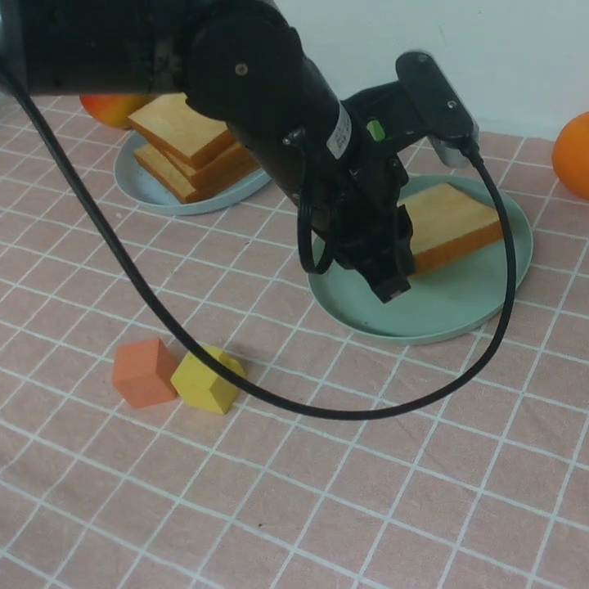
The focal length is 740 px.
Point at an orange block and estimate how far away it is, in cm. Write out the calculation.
Position in the image: (145, 362)
Edges: (139, 342), (151, 404)
Apparent size = √((151 − 139)² + (404 − 342)²) = 63 px
Physical size ≈ 4.8 cm
Distance from the camera = focal length × physical size / apparent size = 740 × 4.8 / 63 = 56.4 cm
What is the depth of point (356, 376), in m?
0.556
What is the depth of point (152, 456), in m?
0.542
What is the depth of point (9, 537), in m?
0.519
